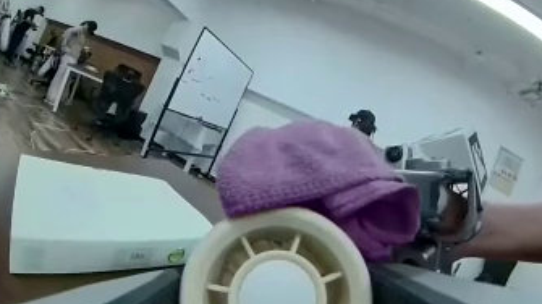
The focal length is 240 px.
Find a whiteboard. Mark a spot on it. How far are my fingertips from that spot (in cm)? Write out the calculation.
Where the fingertips would meet: pixel (285, 264), depth ≈ 11.0 cm
Whiteboard: pixel (215, 78), depth ≈ 272.0 cm
Ahead = object depth - fingertip depth = 272.0 - 11.0 = 261.0 cm
Right of the fingertips ≈ -61.9 cm
Down from the fingertips ≈ -90.3 cm
Straight-line distance = √(ahead² + right² + down²) = √(261.0² + (-61.9)² + (-90.3)²) = 283.0 cm
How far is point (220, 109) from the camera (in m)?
3.060
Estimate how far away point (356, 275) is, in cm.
7.7
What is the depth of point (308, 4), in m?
3.205
